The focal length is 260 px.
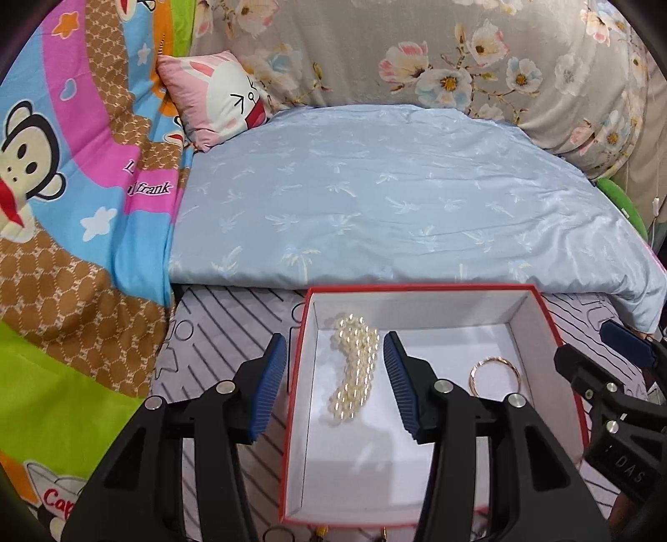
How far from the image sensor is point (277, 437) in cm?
17.8

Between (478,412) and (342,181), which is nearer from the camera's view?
(478,412)

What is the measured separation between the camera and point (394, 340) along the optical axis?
0.357 ft

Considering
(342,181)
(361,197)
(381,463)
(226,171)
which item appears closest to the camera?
(381,463)

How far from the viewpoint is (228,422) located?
6.3 cm

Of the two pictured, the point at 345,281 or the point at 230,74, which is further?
the point at 230,74

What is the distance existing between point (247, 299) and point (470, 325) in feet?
0.833

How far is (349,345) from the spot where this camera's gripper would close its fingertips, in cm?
9.4

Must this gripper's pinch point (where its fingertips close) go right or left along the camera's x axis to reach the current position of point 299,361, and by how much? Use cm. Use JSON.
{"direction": "left", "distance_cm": 2.4}

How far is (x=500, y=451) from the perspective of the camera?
5.0cm

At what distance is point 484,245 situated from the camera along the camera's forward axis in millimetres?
290

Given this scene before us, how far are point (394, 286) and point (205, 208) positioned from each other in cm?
32.3

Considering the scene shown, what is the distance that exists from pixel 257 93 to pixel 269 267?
775 millimetres

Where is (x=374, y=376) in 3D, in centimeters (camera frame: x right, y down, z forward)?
(3.8, 9.7, 22.0)

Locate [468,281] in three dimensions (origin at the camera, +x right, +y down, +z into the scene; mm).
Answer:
(147, 12, 253)

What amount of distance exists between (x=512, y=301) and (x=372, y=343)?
0.508 feet

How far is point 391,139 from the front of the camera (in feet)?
1.927

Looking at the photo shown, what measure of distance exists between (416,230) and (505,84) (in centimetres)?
89.1

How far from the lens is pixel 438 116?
73.1 cm

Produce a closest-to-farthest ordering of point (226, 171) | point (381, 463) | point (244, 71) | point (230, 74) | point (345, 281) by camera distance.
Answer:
point (381, 463), point (345, 281), point (226, 171), point (230, 74), point (244, 71)

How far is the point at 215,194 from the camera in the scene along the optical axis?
401 millimetres

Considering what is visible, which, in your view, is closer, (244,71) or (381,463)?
(381,463)

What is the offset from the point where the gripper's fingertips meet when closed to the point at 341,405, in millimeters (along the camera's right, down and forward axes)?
(7, 76, 61)

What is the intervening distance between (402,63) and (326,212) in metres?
0.750

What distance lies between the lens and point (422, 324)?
0.803ft

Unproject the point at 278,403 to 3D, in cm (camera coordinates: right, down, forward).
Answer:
(-4.8, 11.6, 20.0)

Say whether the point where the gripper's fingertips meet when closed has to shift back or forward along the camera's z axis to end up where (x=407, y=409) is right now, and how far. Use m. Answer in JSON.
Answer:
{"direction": "back", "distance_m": 0.054}
